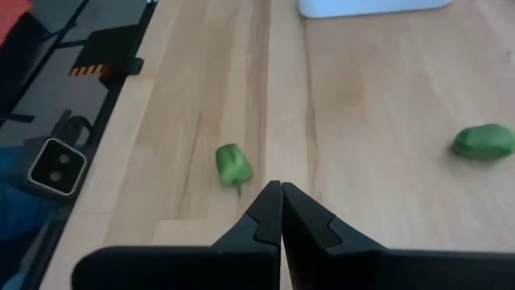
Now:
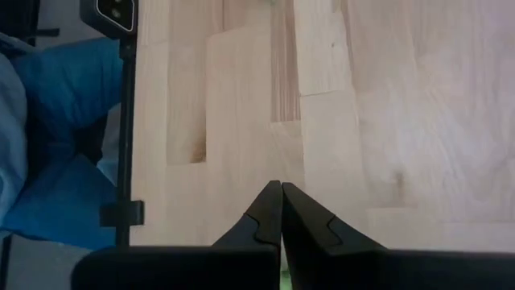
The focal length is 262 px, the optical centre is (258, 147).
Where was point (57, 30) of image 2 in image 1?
[32, 117]
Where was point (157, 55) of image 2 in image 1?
[92, 230]
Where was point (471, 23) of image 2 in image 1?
hidden
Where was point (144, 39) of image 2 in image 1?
[83, 204]
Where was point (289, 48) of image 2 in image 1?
hidden
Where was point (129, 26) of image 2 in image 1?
[68, 189]
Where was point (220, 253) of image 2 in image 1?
on the gripper
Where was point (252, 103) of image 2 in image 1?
out of view
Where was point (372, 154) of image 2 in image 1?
out of view
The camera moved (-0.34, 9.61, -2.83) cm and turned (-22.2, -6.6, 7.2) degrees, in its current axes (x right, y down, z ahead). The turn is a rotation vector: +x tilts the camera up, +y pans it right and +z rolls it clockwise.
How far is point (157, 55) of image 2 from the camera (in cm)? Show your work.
Same point in image 1: (92, 230)
Lens distortion: small
With the camera's turn undone = (92, 230) rotated by (22.2, 6.6, -7.2) degrees = (143, 140)
Disparity in y = 140 - 55 = 85 px
Pixels from centre = 140 - 147 = -7 px
Depth = (focal length * move down - pixels from centre * move ahead) / disparity = (262 * 9.61 - (-7) * (-2.83)) / 85 = (2517.82 - 19.81) / 85 = 2498.01 / 85 = 29.4 cm
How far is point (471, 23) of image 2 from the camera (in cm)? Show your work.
Same point in image 1: hidden, so can't triangulate
Depth by eye ~ 19.8 cm
